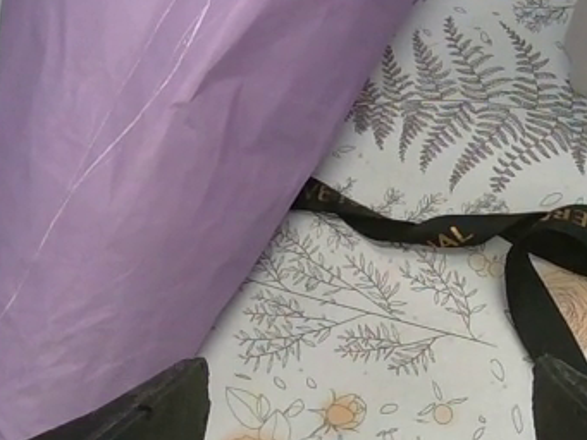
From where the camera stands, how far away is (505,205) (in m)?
0.334

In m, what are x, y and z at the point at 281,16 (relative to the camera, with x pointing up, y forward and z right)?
(0.080, 0.280, -0.004)

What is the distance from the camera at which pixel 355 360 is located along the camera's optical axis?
0.322m

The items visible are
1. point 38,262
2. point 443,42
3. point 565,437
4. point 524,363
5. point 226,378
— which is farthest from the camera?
point 443,42

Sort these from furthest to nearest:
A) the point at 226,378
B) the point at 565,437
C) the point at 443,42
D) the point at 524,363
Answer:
1. the point at 443,42
2. the point at 226,378
3. the point at 524,363
4. the point at 565,437

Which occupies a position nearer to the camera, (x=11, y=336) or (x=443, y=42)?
(x=11, y=336)

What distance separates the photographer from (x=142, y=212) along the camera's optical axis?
0.931ft

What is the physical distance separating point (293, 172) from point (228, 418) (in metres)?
0.122

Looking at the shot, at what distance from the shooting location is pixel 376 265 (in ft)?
1.104

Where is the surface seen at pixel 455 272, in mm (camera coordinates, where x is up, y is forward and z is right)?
(-26, 327, 80)

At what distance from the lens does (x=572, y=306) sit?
310 millimetres

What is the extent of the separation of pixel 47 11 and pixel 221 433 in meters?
0.198

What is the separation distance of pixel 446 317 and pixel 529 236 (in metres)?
0.056

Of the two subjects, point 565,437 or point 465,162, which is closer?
point 565,437

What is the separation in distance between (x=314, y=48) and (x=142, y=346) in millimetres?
146

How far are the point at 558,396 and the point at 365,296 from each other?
211 mm

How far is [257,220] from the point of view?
1.042 feet

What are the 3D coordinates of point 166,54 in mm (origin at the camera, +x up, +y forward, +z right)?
(63, 273, -48)

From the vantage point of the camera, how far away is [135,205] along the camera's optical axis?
0.282 m

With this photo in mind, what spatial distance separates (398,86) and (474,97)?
0.041 metres

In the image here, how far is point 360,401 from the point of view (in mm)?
315

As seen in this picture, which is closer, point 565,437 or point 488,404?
point 565,437

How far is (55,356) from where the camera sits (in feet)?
0.934
